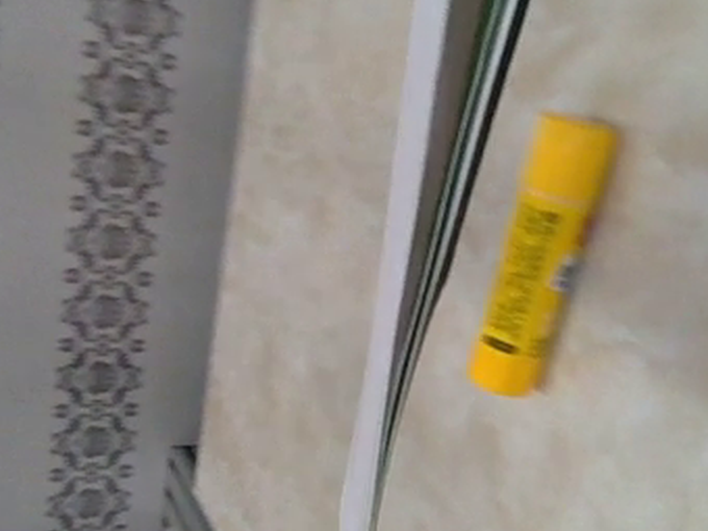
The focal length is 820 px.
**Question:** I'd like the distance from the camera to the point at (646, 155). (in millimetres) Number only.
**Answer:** 257

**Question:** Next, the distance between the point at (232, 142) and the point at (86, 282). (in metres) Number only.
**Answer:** 0.166

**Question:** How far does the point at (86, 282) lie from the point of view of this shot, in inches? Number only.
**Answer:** 26.2

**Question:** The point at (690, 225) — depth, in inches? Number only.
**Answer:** 9.5

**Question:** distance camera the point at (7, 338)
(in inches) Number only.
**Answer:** 25.6

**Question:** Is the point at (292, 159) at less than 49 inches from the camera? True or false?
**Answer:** True

